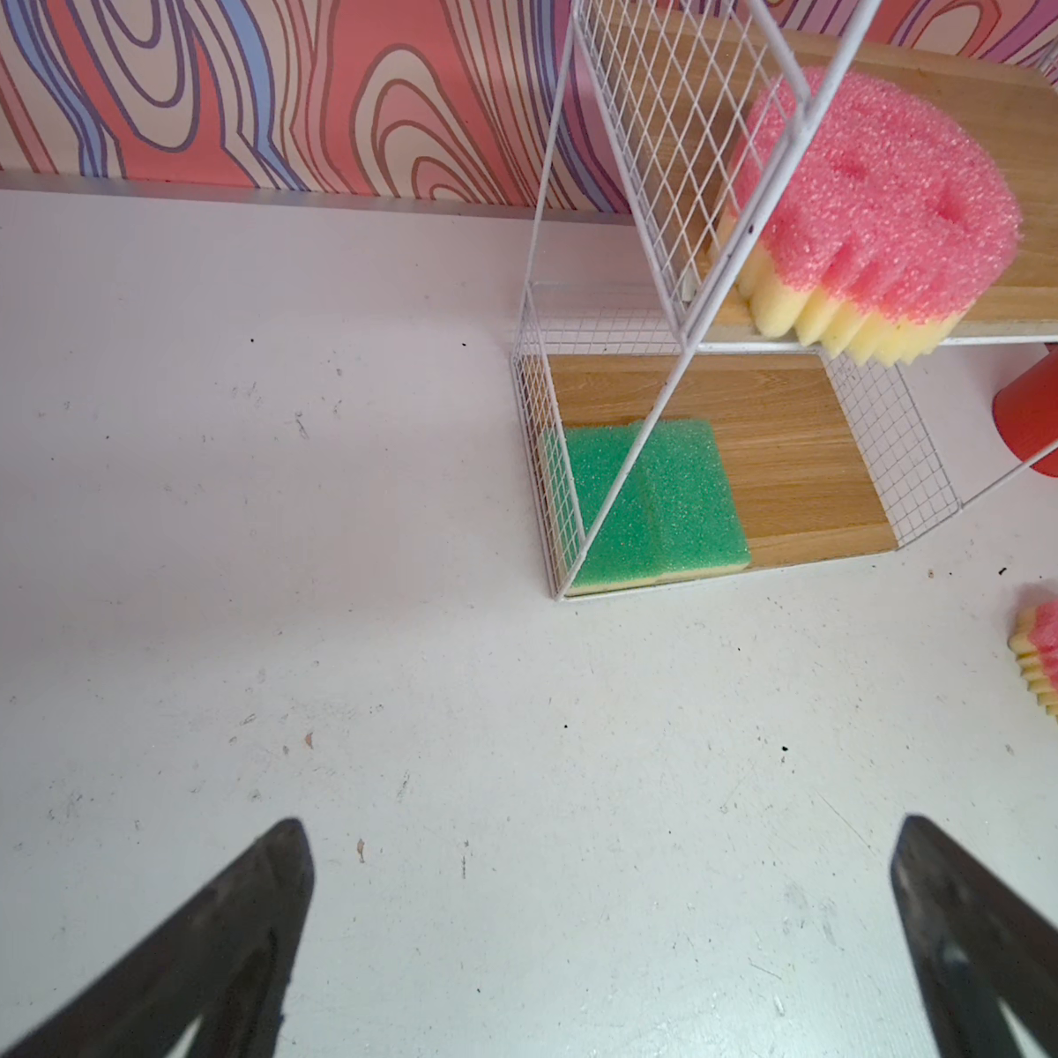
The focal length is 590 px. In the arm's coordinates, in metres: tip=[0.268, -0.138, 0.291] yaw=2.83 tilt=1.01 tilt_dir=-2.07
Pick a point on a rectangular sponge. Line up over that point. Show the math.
Rectangular sponge: at (668, 534)
Going straight down, the gripper lands at: (460, 869)
Error right in the picture ≈ 0.119 m
Error up in the picture ≈ 0.193 m
Picture right, in the arm's axes = (cos(yaw), sin(yaw)) = (cos(2.83), sin(2.83)) = (-0.952, 0.307)
Picture up, in the arm's axes = (-sin(yaw), cos(yaw)) = (-0.307, -0.952)
Move = error right × picture right + error up × picture up = 0.119 × (-0.952, 0.307) + 0.193 × (-0.307, -0.952) = (-0.173, -0.147) m
Goal = tip + move = (0.268, -0.138) + (-0.173, -0.147) = (0.095, -0.285) m
Distance to move = √((-0.173)² + (-0.147)²) = 0.227 m
Lined up already (within 0.02 m)? 0.227 ≥ 0.02, so no
